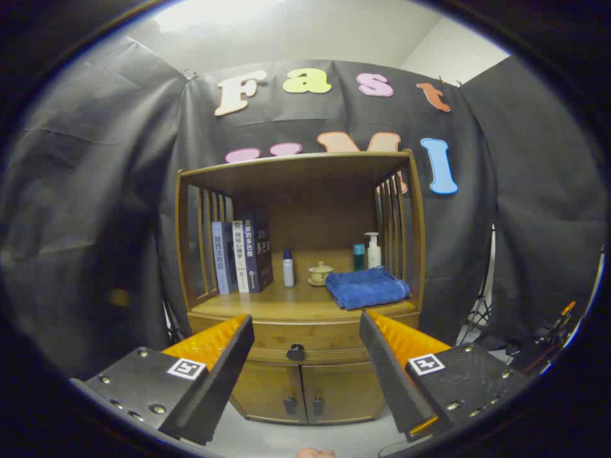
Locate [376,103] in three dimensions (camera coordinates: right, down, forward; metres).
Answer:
(0.325, -0.672, 0.753)

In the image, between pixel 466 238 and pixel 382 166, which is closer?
pixel 382 166

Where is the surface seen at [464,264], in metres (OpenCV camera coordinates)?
(0.739, 0.181, 0.742)

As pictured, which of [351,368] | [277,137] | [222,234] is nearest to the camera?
[351,368]

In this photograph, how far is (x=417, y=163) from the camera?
0.75 m

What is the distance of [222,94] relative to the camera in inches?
30.66

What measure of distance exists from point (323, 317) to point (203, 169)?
46.8 cm

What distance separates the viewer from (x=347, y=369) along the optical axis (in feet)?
1.20

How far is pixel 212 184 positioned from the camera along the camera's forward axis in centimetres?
54.8

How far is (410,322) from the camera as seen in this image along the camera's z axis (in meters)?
0.36

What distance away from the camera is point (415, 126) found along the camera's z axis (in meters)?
0.75

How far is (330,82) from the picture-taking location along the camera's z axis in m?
0.76

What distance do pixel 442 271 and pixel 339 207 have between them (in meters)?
0.56

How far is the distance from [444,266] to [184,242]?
3.148 feet

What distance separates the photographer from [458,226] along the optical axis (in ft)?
2.44

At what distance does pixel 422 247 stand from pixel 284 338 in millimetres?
362

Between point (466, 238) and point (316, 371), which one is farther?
point (466, 238)

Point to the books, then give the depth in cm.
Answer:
[242, 254], 59.8 cm
